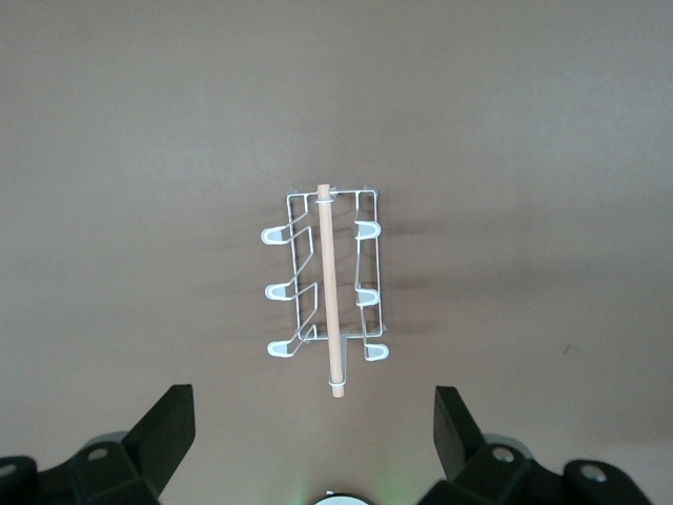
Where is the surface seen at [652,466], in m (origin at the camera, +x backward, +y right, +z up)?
(-0.680, 0.524, -0.351)

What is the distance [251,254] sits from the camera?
2.097 feet

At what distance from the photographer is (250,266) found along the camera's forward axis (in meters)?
0.643

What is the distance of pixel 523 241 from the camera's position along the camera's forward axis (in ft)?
2.033

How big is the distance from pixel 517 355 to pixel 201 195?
560 mm

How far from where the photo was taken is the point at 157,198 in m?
0.628

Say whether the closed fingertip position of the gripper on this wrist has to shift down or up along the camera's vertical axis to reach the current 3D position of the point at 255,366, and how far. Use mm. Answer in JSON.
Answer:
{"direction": "down", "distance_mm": 119}

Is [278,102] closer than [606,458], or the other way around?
[278,102]

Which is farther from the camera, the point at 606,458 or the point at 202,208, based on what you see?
the point at 606,458

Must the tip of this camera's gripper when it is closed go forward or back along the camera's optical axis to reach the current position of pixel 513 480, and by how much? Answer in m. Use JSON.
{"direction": "back", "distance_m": 0.069}

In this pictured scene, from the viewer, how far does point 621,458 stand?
2.228 feet

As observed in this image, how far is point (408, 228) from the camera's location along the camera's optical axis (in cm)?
62.3

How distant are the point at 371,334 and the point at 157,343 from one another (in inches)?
13.97

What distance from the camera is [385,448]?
69.2cm

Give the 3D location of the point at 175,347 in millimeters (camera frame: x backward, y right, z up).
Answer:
(-672, -273, -150)

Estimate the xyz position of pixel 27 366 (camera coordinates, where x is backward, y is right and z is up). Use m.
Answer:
(-0.688, -0.531, -0.187)

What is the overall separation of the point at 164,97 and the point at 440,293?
51.1 cm

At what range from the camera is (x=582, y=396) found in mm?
662

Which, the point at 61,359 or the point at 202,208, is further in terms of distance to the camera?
the point at 61,359

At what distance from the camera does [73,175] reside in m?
0.626

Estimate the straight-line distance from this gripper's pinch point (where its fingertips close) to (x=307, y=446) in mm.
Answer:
595

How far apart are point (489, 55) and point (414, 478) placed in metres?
0.685

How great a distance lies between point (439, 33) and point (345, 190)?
257 millimetres

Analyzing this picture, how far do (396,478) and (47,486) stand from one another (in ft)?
2.313

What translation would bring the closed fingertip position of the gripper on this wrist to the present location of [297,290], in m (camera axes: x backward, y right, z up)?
(-0.477, -0.057, 0.009)
